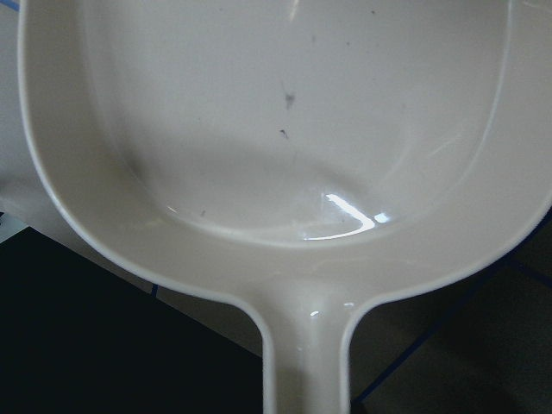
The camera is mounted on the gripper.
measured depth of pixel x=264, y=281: 158 millimeters
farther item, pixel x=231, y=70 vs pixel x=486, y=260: Pixel x=231, y=70
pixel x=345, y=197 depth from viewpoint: 184 millimeters
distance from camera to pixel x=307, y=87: 182 millimeters
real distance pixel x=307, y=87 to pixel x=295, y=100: 8 millimeters
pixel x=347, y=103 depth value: 181 millimeters
